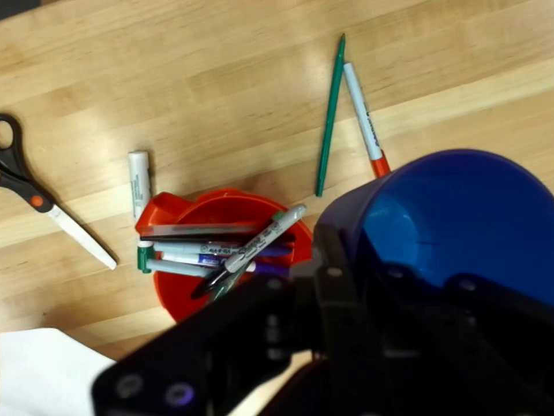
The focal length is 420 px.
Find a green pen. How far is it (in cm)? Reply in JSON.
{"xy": [332, 115], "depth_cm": 38.6}
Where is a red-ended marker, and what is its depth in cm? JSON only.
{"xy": [365, 115], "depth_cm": 38.1}
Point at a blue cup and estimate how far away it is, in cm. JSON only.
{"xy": [479, 225], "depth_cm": 19.1}
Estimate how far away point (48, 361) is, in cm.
42.9
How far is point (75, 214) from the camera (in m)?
0.426
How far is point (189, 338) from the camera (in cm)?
9.6
